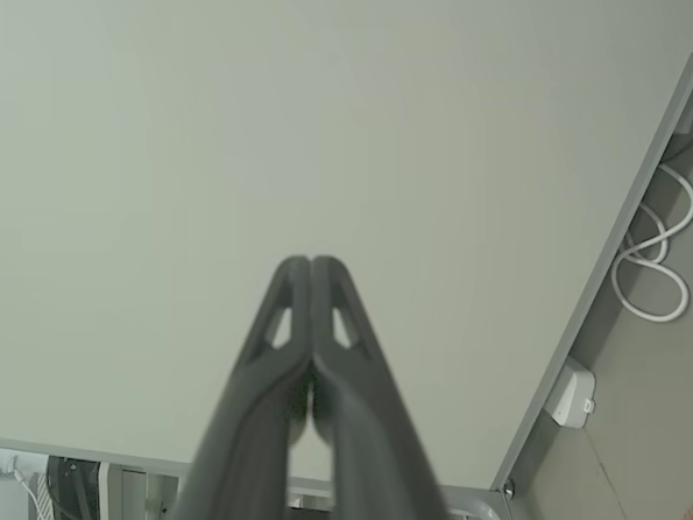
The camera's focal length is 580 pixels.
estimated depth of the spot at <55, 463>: 99.8 cm
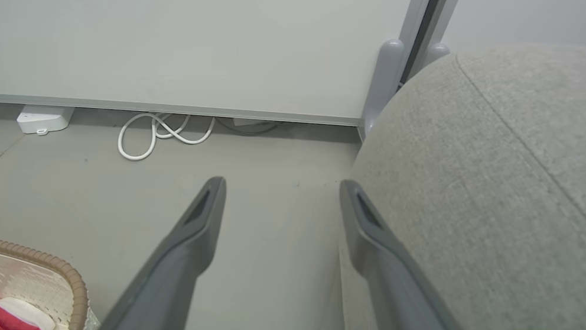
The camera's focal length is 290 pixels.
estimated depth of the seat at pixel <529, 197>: 11.9 cm
